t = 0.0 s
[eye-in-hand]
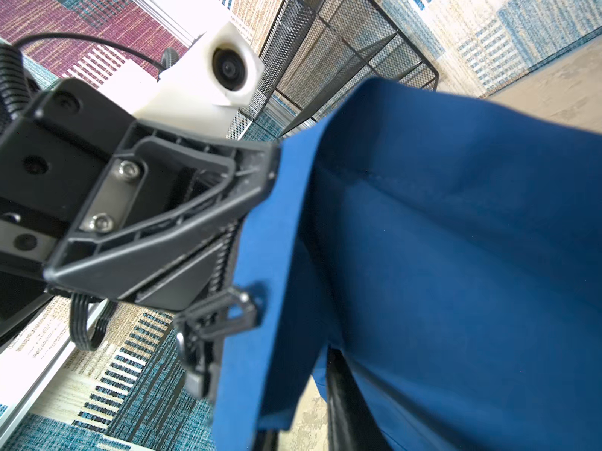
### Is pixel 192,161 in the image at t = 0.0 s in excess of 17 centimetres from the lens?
No

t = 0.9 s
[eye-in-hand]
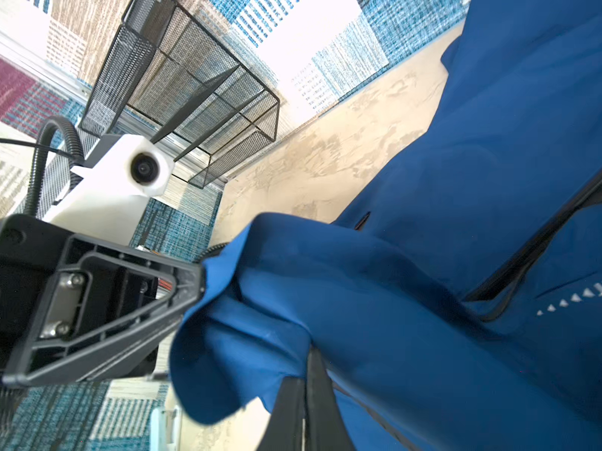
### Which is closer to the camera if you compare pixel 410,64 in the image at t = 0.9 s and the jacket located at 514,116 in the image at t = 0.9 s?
The jacket located at 514,116 in the image at t = 0.9 s, by the look of it.

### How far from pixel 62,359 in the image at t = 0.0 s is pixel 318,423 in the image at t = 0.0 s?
Around 49 centimetres.

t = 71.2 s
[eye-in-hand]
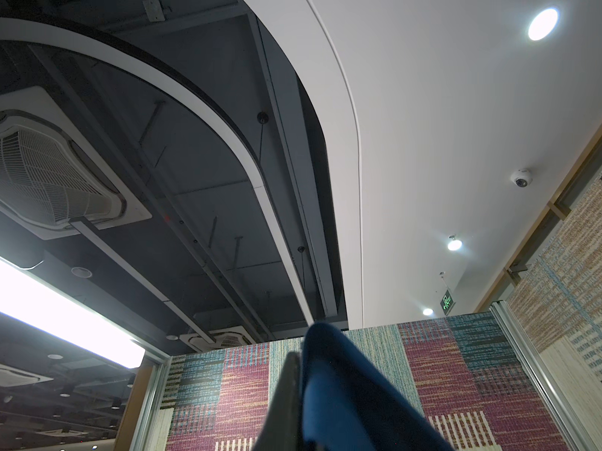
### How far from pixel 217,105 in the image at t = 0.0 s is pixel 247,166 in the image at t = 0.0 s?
Just about 10 centimetres.

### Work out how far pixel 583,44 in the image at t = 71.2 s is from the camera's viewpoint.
Around 128 centimetres.

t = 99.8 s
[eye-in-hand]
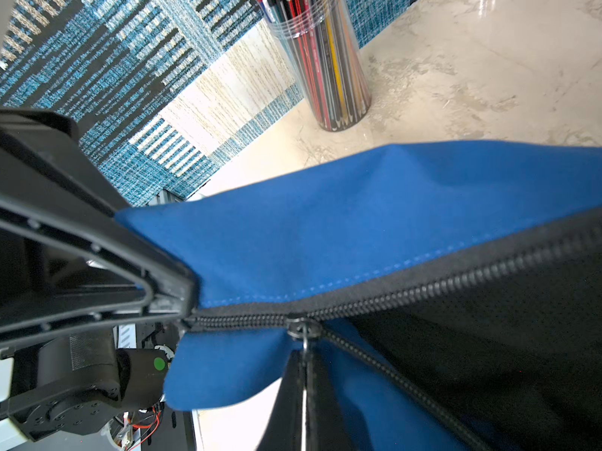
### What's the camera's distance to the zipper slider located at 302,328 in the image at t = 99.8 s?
Looks like 9 centimetres.

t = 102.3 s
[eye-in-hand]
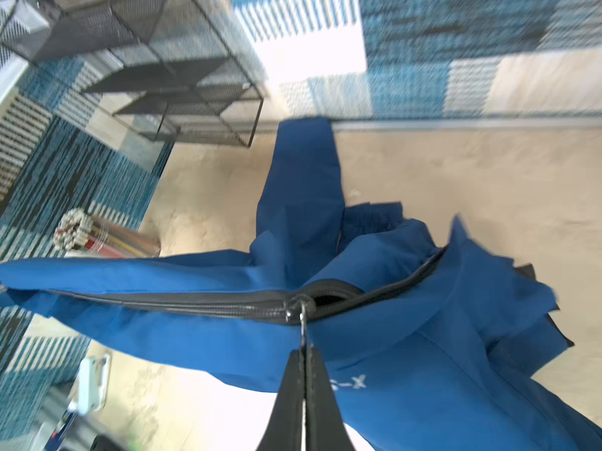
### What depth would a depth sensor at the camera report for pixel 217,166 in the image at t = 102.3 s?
About 69 centimetres from the camera.

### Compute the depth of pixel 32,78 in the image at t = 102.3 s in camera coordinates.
Roughly 55 centimetres from the viewpoint.

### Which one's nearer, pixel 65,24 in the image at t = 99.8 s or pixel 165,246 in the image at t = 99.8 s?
That's pixel 165,246 in the image at t = 99.8 s.

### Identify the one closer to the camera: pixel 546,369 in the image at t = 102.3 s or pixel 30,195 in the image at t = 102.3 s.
That's pixel 546,369 in the image at t = 102.3 s.

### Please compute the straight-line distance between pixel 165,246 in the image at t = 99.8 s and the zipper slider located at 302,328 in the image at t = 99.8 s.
About 5 centimetres, straight-line.

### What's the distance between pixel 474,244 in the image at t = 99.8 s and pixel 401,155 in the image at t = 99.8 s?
I get 3 centimetres.

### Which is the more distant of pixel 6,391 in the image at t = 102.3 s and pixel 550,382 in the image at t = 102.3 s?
Probably pixel 6,391 in the image at t = 102.3 s.

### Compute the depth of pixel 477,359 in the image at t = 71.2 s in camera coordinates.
67 centimetres.

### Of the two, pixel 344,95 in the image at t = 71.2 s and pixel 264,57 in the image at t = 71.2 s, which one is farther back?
The farther one is pixel 264,57 in the image at t = 71.2 s.

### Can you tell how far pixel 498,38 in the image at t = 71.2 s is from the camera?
I'd say 124 centimetres.

